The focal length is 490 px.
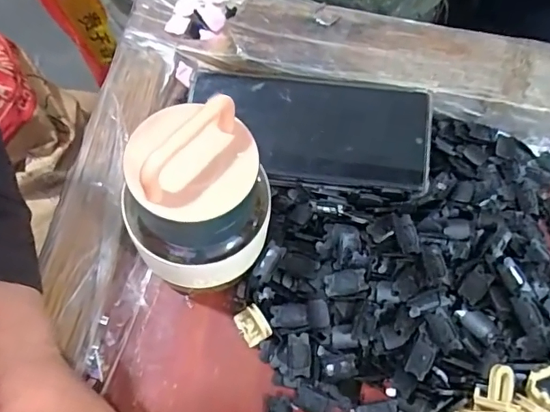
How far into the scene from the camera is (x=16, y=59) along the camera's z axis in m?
0.811

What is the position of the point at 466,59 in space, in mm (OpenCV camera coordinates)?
(137, -105, 354)

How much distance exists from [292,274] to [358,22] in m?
0.197

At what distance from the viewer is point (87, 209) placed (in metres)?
0.309

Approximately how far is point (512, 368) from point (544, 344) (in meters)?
0.025

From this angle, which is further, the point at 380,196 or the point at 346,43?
the point at 346,43

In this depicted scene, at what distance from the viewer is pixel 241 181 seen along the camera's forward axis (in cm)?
22.2

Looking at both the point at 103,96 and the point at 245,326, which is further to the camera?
the point at 103,96

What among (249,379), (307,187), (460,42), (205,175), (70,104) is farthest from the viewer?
(70,104)

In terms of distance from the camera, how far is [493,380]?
0.895ft

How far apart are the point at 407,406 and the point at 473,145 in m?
0.179

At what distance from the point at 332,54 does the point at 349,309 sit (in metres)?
0.177

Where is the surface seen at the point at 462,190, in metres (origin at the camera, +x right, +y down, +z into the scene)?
(0.124, -0.010, 0.326)

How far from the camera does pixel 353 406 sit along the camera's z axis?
28.4cm

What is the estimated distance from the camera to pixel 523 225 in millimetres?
324

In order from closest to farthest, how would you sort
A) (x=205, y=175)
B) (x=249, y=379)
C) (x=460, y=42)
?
1. (x=205, y=175)
2. (x=249, y=379)
3. (x=460, y=42)

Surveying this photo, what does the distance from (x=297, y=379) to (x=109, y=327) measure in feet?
0.378

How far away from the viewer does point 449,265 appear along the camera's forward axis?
289 millimetres

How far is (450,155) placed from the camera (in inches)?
13.31

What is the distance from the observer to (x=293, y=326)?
28.9cm

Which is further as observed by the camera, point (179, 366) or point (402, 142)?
point (402, 142)

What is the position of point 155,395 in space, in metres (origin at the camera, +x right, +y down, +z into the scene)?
(-0.069, 0.108, 0.283)

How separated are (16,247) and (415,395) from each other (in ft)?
0.761
